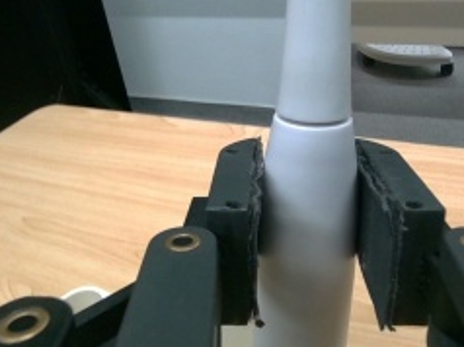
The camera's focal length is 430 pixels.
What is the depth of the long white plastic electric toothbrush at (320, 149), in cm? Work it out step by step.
Physical size ~ 1.8 cm
Edge pixels: (269, 146), (353, 151)
Size in pixels = sqrt((353 - 269)**2 + (151 - 146)**2) = 84 px
Depth = focal length * physical size / size in pixels = 430 * 1.8 / 84 = 9.2 cm
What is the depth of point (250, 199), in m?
0.079
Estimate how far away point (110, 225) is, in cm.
34.3
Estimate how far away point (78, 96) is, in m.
1.429
